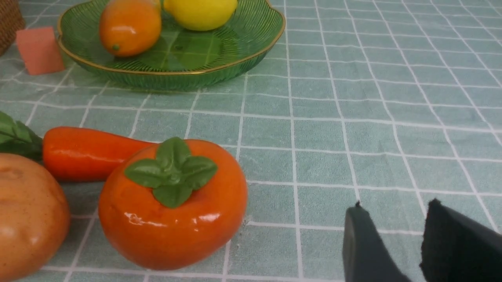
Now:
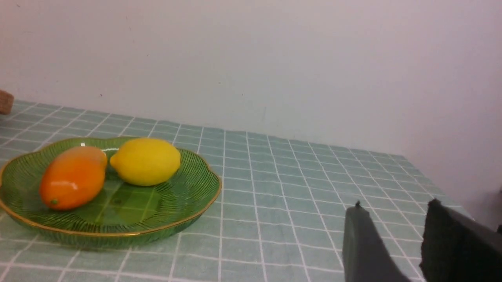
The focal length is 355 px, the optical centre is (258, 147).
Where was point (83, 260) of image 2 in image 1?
[155, 101]
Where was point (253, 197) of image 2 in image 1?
[320, 36]
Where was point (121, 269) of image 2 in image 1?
[193, 108]
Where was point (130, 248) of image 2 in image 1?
[199, 90]
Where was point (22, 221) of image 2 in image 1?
[90, 65]
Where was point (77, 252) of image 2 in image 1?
[148, 95]
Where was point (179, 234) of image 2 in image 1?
[246, 76]
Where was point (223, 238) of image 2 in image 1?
[292, 78]
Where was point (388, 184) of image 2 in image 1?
[482, 13]
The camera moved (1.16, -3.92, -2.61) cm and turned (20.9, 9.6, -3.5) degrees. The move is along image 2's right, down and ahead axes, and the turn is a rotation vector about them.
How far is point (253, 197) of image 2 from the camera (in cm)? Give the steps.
In image 1: (320, 36)
Lens distortion: small
With the camera's turn undone = (320, 36) rotated by (-20.9, -9.6, 3.5) degrees = (260, 172)
Shift in y = 172 − 197 = -25 px
Pixels from centre = 172 − 147 = 25 px
Depth = (focal length × move down − pixels from centre × move ahead) / shift = (355 × (-3.92) − 25 × (-2.61)) / (-25) = (-1391.6 − (-65.25)) / (-25) = -1326.35 / (-25) = 53.1 cm
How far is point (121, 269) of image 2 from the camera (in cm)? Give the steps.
In image 1: (193, 108)
Lens distortion: small
With the camera's turn undone = (193, 108) rotated by (-20.9, -9.6, 3.5) degrees = (124, 235)
Shift in y = 235 − 269 = -34 px
Pixels from centre = 235 − 147 = 88 px
Depth = (focal length × move down − pixels from centre × move ahead) / shift = (355 × (-3.92) − 88 × (-2.61)) / (-34) = (-1391.6 − (-229.68)) / (-34) = -1161.92 / (-34) = 34.2 cm
